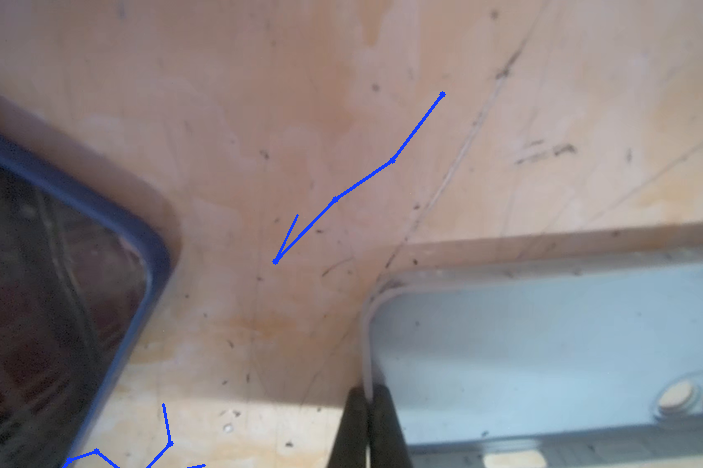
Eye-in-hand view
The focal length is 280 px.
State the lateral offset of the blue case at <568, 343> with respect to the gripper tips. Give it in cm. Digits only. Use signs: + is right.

6.6

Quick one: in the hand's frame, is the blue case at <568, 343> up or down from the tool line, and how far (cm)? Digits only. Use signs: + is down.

-1.9

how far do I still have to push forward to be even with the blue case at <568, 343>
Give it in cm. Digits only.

0.7

